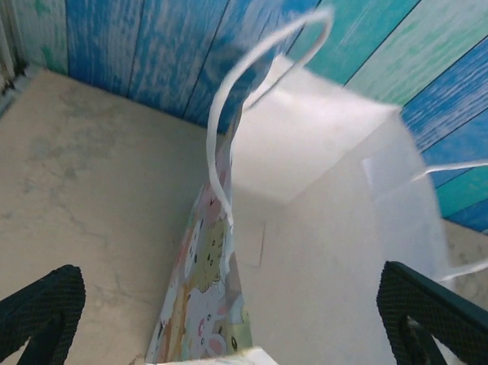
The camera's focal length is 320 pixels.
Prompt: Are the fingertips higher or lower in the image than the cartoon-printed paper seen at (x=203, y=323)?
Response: higher

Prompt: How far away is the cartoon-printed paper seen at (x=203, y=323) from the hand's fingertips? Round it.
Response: 11 cm

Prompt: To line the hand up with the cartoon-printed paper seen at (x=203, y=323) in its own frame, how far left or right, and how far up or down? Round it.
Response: left 2 cm, down 9 cm

